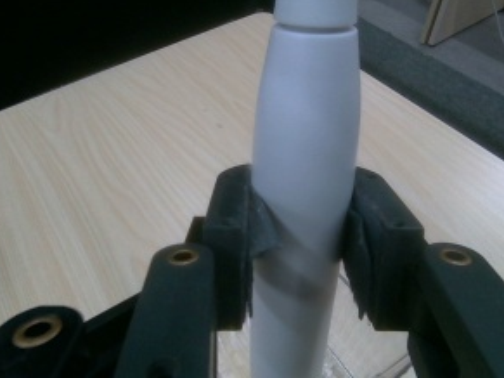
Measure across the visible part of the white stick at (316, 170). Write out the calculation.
Real size: about 2.3 cm
Edge pixels: (252, 166), (354, 173)
Size in the image = sqrt((354 - 252)^2 + (173 - 166)^2) = 102 px
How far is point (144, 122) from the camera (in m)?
0.44
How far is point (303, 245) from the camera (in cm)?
8.6
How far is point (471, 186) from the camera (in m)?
0.37
